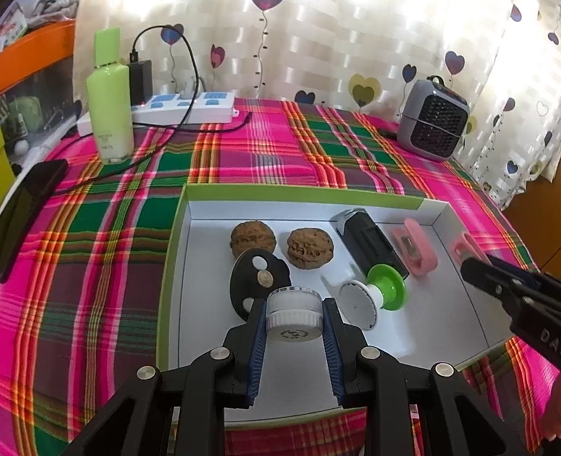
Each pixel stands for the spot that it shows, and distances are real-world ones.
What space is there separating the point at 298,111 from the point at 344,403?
16.25 inches

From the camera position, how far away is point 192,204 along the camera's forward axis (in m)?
0.172

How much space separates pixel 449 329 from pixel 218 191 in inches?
8.10

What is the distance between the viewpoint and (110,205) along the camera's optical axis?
184 millimetres

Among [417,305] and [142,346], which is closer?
[142,346]

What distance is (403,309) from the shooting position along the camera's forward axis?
157 millimetres

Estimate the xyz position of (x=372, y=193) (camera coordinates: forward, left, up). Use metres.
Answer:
(0.187, -0.074, 0.029)

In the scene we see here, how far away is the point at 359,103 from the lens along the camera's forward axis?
47.1 cm

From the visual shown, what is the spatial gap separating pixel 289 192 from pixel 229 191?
4.3 centimetres

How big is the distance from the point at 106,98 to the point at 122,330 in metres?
0.212

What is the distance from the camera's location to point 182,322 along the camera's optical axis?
12.9cm

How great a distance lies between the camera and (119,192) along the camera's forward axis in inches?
7.74

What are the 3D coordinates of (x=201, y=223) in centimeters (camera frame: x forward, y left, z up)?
(18.2, 6.1, 0.4)

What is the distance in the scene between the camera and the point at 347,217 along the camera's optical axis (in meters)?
0.185

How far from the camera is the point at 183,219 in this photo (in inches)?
6.19

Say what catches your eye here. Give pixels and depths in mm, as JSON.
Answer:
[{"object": "small white jar", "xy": [293, 318], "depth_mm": 101}, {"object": "white tray", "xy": [434, 211], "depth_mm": 211}]
